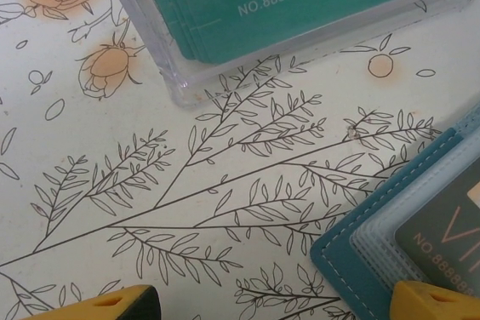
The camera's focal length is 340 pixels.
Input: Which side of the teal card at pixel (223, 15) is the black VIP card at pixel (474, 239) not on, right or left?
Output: left
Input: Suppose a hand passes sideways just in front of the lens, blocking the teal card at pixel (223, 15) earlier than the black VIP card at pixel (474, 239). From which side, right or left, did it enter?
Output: left
